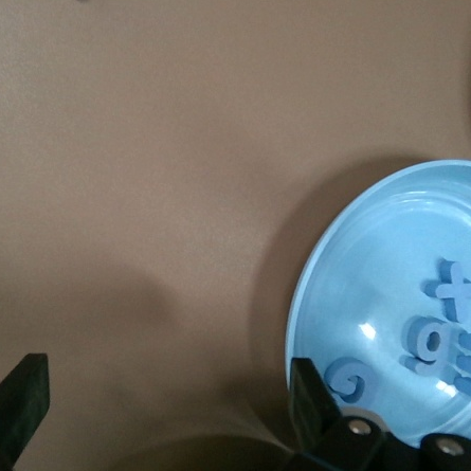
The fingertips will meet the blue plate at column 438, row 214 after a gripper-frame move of 156 millimeters to the right, 59 millimeters up and 85 millimeters forward.
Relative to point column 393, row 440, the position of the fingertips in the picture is higher.
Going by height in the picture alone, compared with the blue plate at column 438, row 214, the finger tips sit lower.
